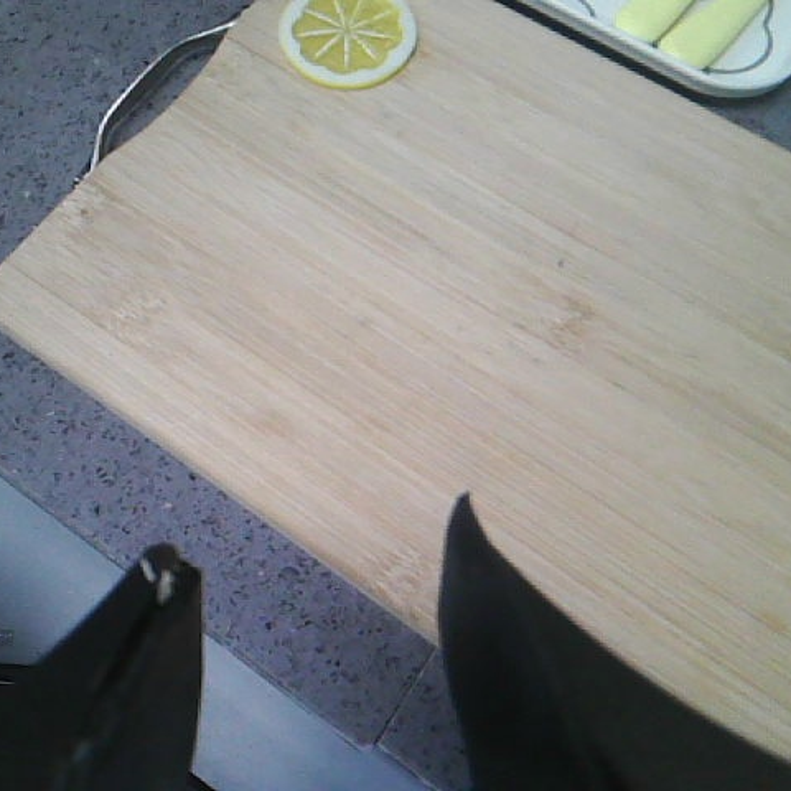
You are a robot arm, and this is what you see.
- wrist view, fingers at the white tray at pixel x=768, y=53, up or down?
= up
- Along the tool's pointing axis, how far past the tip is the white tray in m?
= 0.290
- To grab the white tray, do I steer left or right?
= right
